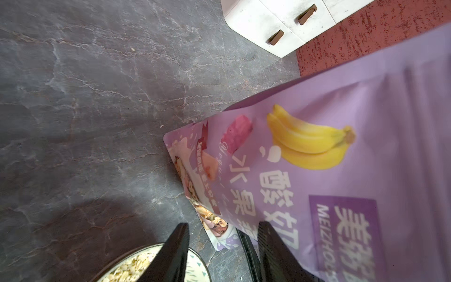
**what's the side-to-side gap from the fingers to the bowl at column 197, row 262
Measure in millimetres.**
left: 24

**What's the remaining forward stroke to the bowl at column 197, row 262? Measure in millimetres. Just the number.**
20

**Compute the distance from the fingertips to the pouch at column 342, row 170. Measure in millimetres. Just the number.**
69

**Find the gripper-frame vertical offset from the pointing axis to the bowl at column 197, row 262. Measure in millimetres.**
down: 72

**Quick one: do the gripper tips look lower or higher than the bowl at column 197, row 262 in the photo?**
higher

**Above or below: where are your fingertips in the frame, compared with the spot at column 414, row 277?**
above

